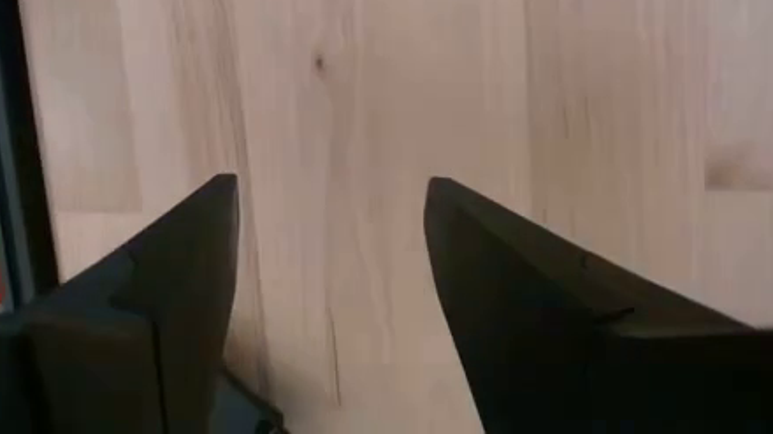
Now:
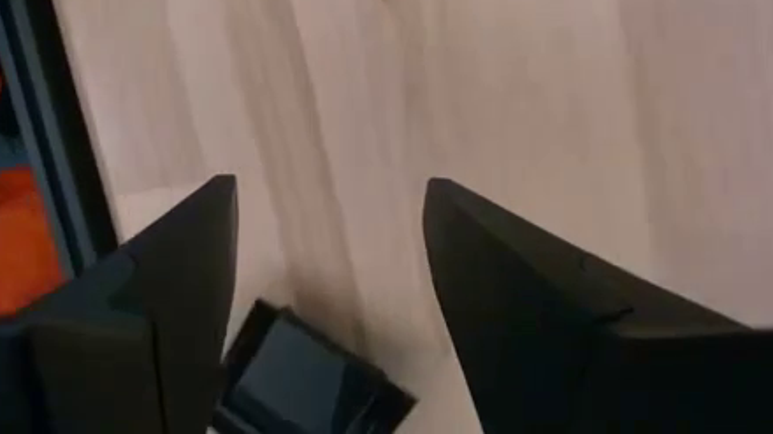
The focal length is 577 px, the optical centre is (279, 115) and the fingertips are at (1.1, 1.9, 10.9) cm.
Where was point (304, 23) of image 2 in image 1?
[245, 85]
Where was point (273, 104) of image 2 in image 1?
[209, 150]
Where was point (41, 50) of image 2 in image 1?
[2, 65]
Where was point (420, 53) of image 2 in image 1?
[348, 120]
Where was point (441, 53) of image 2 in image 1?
[366, 117]
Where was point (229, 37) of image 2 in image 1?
[177, 83]
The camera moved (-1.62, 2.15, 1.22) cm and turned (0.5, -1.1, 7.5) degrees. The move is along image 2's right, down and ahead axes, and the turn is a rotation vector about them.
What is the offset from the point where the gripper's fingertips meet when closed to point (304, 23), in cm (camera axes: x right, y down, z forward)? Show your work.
Match in image 1: (245, 85)
Lens distortion: small
Without the rotation = (245, 85) rotated by (-0.5, 1.1, -7.5) degrees = (253, 94)
Shift in y = 94 - 23 = 71 px
Pixels from centre = 94 - 115 = -21 px
Depth = (focal length · move down - pixels from centre · move ahead) / shift = (577 · 2.15 - (-21) · 1.22) / 71 = (1240.55 - (-25.62)) / 71 = 1266.17 / 71 = 17.8 cm
Right of the camera = (x - centre x) · depth / focal length = (304 - 279) · 17.8 / 577 = 0.8 cm
Down from the camera = (y - centre y) · depth / focal length = (23 - 115) · 17.8 / 577 = -2.8 cm
Offset = (right, down, depth) - fingertips = (0.8, -2.8, 17.8) - (1.1, 1.9, 10.9) = (-0.3, -4.7, 6.9) cm
Between the fingers? no
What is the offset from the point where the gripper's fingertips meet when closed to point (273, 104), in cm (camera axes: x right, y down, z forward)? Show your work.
Match in image 1: (209, 150)
Lens distortion: small
Without the rotation = (209, 150) rotated by (-0.5, 1.1, -7.5) degrees = (226, 163)
Shift in y = 163 - 104 = 59 px
Pixels from centre = 163 - 115 = 48 px
Depth = (focal length · move down - pixels from centre · move ahead) / shift = (577 · 2.15 - 48 · 1.22) / 59 = (1240.55 - 58.56) / 59 = 1181.99 / 59 = 20.0 cm
Right of the camera = (x - centre x) · depth / focal length = (273 - 279) · 20.0 / 577 = -0.2 cm
Down from the camera = (y - centre y) · depth / focal length = (104 - 115) · 20.0 / 577 = -0.4 cm
Offset = (right, down, depth) - fingertips = (-0.2, -0.4, 20.0) - (1.1, 1.9, 10.9) = (-1.3, -2.3, 9.1) cm
Between the fingers? no
